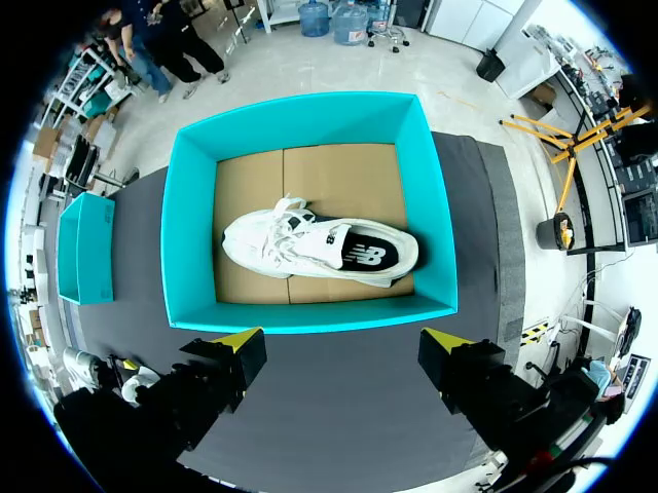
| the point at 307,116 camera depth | 10.7 inches |
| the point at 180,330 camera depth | 13.5 inches |
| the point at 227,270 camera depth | 13.7 inches |
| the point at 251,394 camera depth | 13.4 inches |
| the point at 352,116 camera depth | 11.0 inches |
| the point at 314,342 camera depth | 13.8 inches |
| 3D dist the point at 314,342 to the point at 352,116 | 14.7 inches |
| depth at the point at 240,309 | 11.9 inches |
